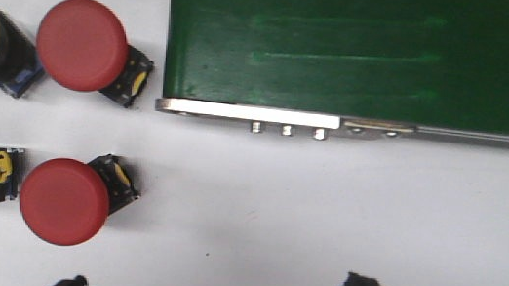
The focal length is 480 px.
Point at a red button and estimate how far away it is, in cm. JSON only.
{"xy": [82, 45], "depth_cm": 20.2}
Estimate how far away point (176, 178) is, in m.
0.280
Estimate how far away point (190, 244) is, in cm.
28.4
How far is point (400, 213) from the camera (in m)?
0.279
